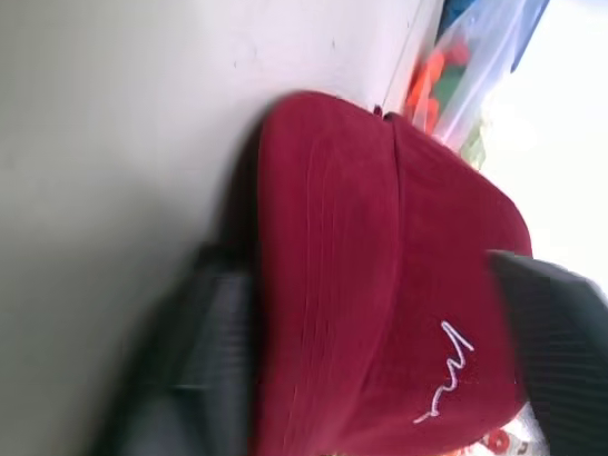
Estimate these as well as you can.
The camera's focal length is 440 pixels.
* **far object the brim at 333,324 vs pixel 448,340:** pixel 448,340
